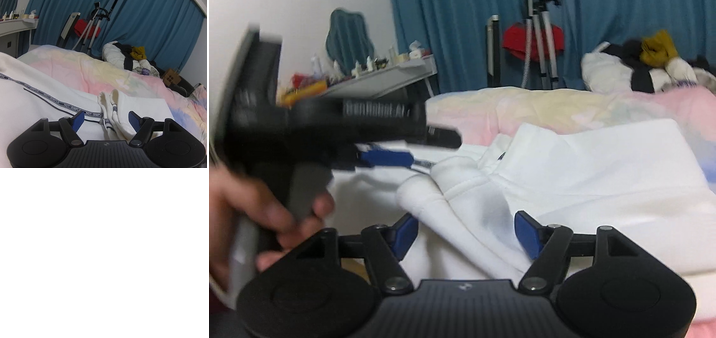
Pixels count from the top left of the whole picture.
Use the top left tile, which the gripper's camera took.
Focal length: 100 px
Prompt: What's the difference between how far point <85, 48> is and how far point <70, 68> is from the camera, in metres?
Response: 1.05

Prompt: Check whether point <186, 72> lies at a greater depth than point <179, 23>.
Response: Yes

Prompt: What's the spatial distance between point <54, 30> and point <85, 48>, in metres?
Response: 0.64

